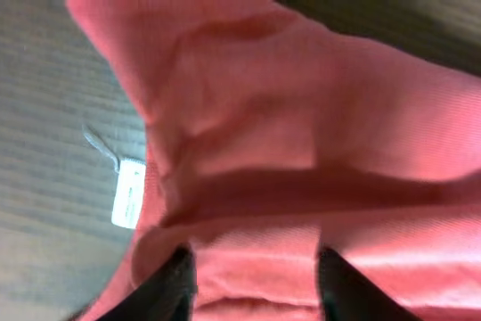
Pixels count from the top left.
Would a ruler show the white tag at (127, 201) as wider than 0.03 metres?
No
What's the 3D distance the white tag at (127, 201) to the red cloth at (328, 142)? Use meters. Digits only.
0.085
